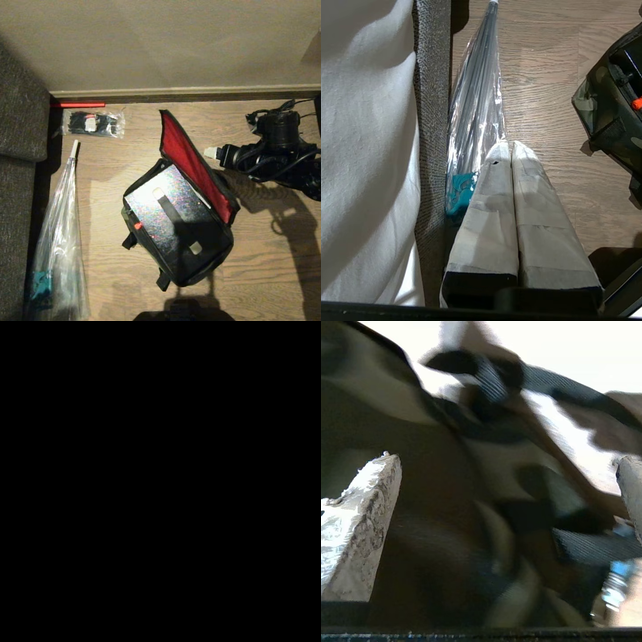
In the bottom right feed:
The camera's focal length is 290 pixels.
Distance of pixel (580, 357) from the lens in cm? Answer: 26.0
Compute the depth of pixel (588, 365) in camera coordinates. Measure in cm. Answer: 25.9
Out of pixel (472, 334) and pixel (616, 386), which one is the farther away? Answer: pixel (472, 334)
